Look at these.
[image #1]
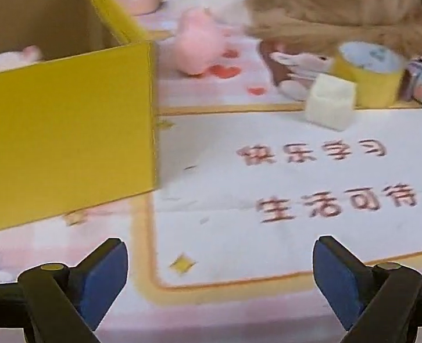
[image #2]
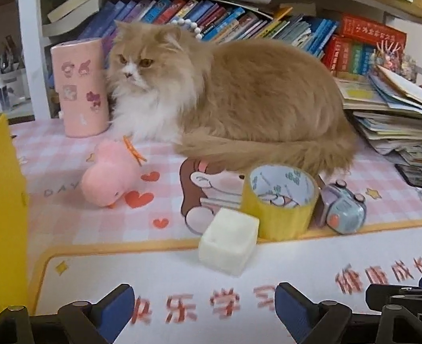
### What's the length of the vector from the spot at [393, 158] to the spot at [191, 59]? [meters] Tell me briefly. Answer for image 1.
It's about 0.221 m.

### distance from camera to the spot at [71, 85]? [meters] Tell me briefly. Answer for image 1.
The camera is 0.234 m from the spot at [71, 85].

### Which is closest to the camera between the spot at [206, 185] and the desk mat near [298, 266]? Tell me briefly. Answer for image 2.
Looks like the desk mat near [298, 266].

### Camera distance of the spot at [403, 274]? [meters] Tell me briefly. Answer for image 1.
Roughly 0.096 m from the viewpoint.

